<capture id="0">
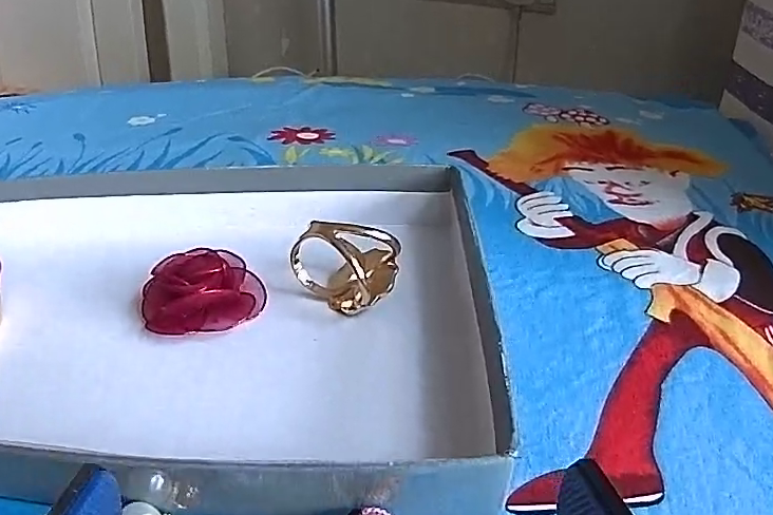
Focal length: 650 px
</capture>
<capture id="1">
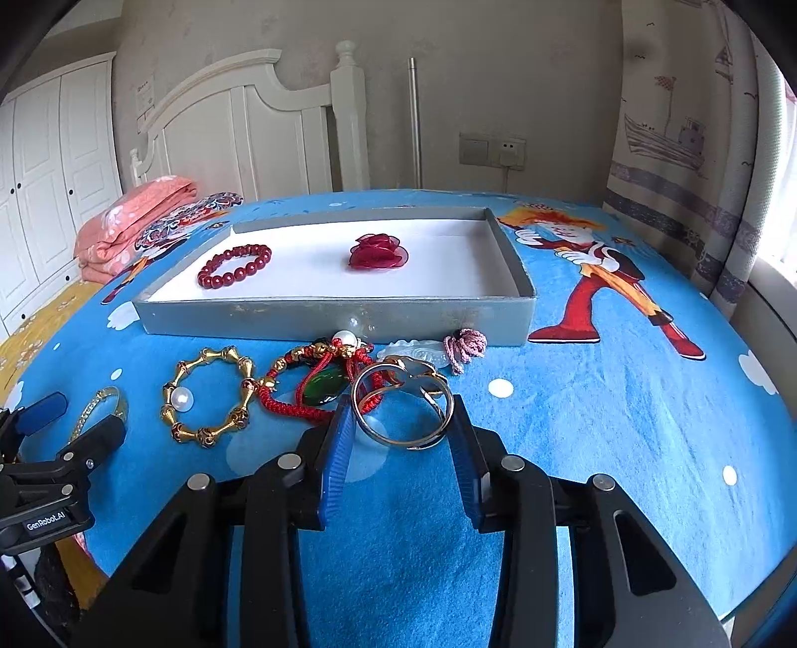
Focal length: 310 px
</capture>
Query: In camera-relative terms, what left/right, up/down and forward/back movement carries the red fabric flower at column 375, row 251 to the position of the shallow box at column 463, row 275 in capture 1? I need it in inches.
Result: 2.7 inches right, 0.7 inches down, 0.0 inches back
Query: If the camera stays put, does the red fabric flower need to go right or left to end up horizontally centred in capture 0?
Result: right
